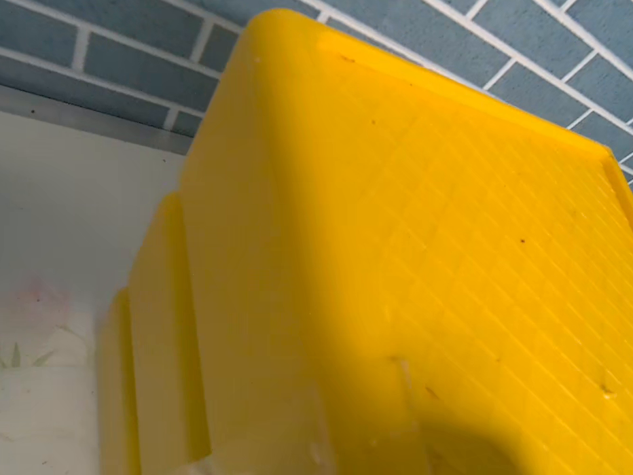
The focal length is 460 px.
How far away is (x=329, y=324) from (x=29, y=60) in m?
0.338

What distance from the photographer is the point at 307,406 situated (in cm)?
7.5

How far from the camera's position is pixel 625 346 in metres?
0.134

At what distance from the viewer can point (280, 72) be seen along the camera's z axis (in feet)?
0.356

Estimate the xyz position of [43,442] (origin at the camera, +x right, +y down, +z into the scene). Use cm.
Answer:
(-13.1, 9.6, 25.7)

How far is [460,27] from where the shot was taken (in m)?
0.326

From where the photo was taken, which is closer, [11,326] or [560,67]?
[11,326]

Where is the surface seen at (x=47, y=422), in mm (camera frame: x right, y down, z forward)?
(-131, 88, 261)

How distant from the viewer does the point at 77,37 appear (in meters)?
0.325

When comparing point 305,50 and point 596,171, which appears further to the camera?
point 596,171

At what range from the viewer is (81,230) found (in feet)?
1.032

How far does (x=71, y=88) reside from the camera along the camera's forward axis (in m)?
0.358

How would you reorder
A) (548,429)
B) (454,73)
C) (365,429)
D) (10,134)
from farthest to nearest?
(454,73) > (10,134) > (548,429) > (365,429)

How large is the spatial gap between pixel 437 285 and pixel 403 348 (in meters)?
0.022

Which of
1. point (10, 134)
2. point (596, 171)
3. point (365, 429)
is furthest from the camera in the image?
point (10, 134)

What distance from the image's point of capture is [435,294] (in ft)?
0.323

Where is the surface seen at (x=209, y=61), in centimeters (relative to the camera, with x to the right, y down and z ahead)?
(-7.0, -11.4, 34.4)

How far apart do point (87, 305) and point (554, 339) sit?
0.866 feet

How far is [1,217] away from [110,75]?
0.113 m

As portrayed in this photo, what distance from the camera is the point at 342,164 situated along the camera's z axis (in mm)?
102

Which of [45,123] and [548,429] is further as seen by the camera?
[45,123]

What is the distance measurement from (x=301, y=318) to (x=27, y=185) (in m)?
0.287
